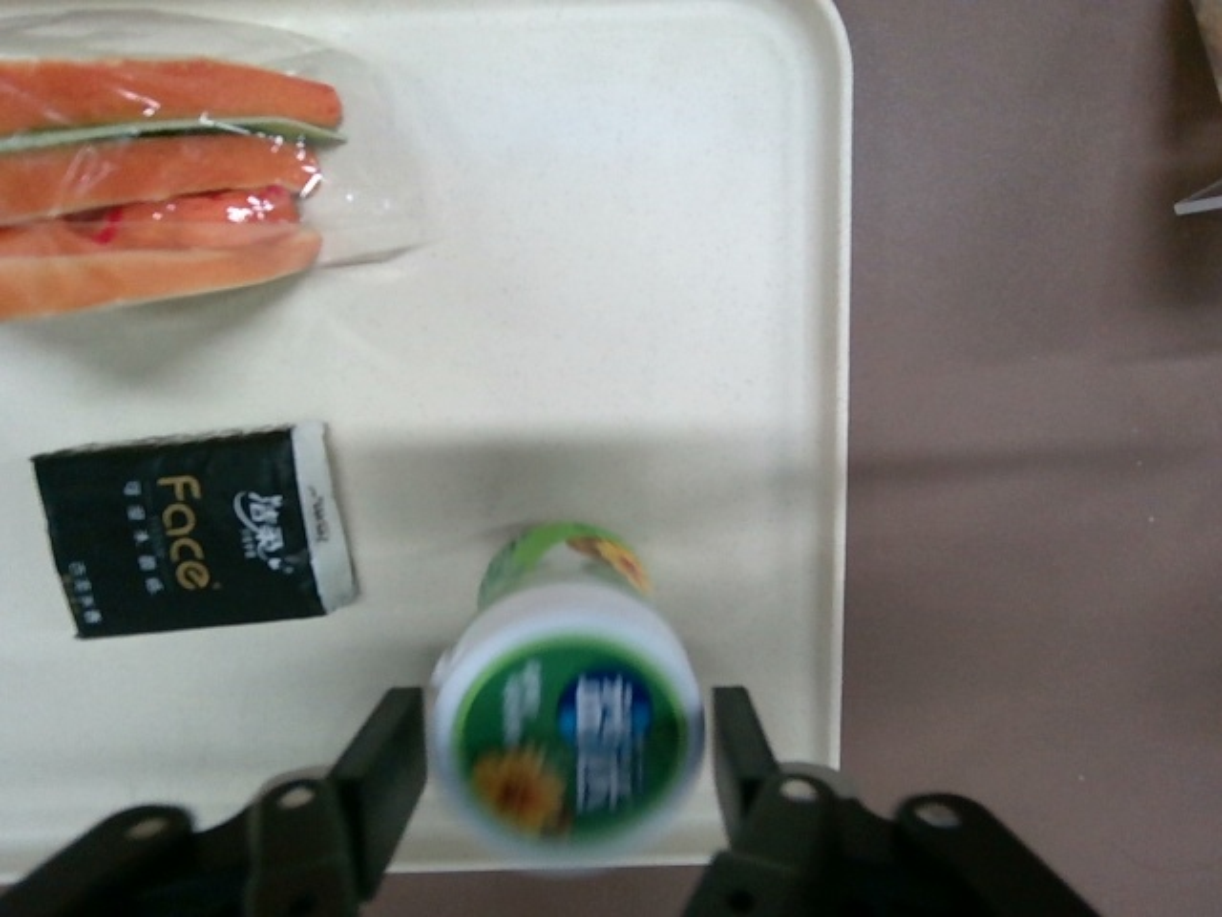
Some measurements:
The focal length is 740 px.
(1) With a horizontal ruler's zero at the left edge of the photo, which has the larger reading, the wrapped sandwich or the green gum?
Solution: The green gum
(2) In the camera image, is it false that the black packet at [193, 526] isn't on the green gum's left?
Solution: Yes
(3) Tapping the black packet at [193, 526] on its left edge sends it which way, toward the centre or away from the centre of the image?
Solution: Toward the centre
